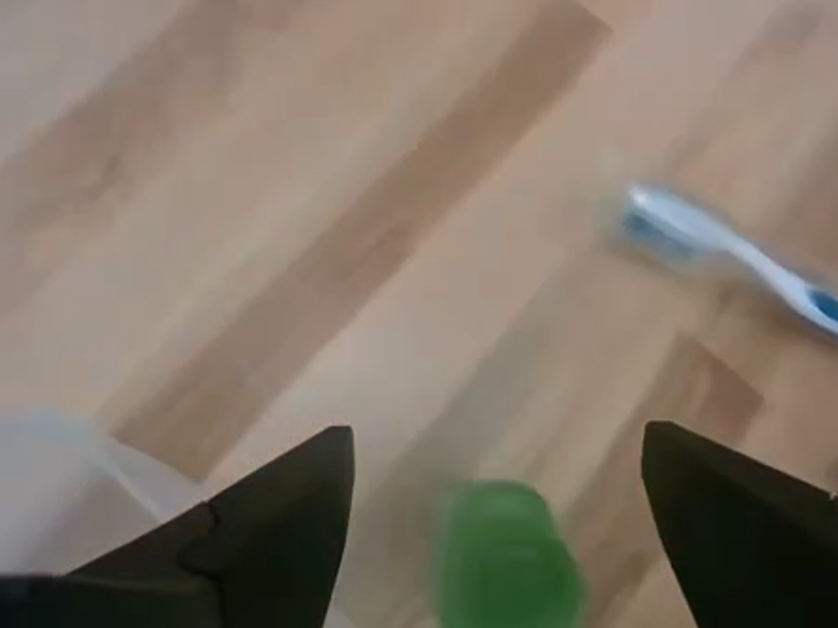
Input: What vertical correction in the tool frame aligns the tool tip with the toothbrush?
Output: Up by 2.4 centimetres
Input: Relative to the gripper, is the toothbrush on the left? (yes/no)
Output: No
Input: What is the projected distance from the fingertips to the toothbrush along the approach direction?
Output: 10.8 centimetres
